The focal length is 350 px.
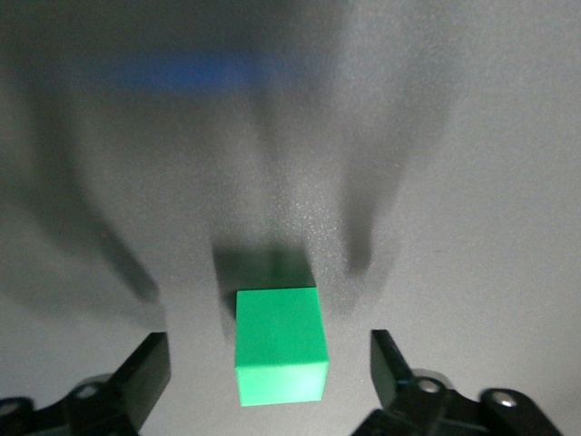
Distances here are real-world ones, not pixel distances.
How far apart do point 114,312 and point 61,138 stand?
0.265ft

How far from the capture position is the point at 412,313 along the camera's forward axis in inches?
6.61

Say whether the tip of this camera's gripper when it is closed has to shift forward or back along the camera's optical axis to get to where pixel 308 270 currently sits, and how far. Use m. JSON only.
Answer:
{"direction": "back", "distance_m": 0.024}

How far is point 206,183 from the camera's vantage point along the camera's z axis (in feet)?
0.355

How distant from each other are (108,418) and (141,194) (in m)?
0.062

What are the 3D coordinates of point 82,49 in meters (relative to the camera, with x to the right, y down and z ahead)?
(-0.049, -0.040, 0.081)

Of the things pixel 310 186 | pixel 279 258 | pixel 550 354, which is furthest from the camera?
pixel 550 354

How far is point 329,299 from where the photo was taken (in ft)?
0.506

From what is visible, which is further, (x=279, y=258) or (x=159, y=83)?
(x=279, y=258)

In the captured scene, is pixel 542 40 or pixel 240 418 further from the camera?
pixel 240 418

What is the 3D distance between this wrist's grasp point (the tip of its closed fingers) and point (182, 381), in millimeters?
63

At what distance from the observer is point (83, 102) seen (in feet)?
0.292

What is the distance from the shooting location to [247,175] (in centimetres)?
10.8

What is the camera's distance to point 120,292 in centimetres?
13.9

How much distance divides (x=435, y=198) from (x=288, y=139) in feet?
0.183

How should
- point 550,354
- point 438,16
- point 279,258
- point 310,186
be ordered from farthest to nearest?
point 550,354 > point 279,258 > point 310,186 > point 438,16

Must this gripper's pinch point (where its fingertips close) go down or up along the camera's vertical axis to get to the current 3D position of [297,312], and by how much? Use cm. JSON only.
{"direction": "up", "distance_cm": 2.6}

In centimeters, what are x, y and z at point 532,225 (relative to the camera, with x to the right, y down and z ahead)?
(9.1, 0.1, 13.3)

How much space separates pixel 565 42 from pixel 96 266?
159 mm

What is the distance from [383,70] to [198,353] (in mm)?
153

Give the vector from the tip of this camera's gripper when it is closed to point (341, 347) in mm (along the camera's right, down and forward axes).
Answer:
(36, 3, 19)

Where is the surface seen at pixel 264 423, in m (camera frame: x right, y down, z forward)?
(-0.020, 0.141, 0.245)

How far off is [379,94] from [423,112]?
0.015m

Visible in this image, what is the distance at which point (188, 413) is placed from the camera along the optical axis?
223mm

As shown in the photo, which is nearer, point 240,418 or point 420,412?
point 420,412

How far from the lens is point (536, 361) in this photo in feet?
0.708

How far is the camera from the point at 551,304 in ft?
0.567
